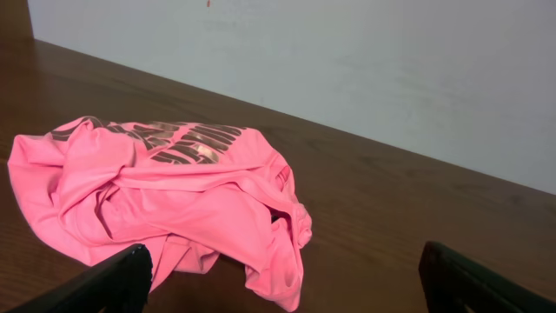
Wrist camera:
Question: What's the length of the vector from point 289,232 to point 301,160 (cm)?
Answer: around 19.7 cm

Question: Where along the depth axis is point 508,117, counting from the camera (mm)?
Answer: around 584 mm

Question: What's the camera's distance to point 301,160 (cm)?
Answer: around 47.6 cm

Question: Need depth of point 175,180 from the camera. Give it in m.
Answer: around 0.301 m

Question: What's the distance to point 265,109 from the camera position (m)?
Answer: around 0.612 m

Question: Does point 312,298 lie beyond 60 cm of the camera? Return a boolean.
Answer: false

